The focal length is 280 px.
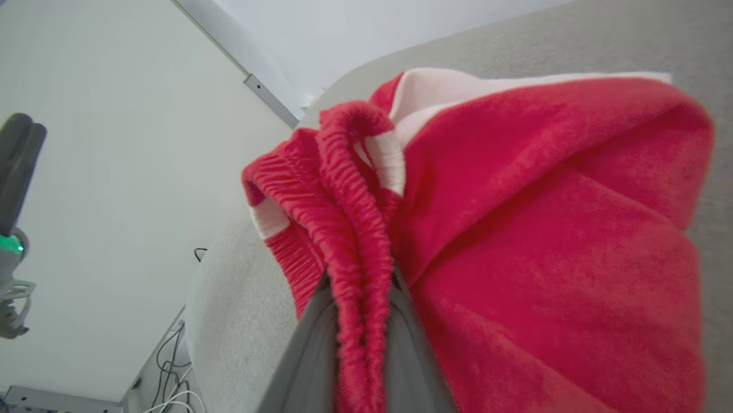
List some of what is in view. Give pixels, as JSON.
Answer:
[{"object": "cushion", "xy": [241, 320]}, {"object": "garment", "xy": [544, 229]}]

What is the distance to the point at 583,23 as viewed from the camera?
0.198 m

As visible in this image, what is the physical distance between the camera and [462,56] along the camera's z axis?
0.881 ft

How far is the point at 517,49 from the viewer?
222mm

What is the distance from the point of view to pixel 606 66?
6.24 inches

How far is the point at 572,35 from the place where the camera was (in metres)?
0.195

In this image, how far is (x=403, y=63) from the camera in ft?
1.123

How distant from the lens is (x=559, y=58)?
0.185 metres

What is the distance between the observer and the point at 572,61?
17.7 cm

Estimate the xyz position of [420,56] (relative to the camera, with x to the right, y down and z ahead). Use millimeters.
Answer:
(67, -173, 326)

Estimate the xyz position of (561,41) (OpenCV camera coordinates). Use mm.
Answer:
(143, -119, 197)
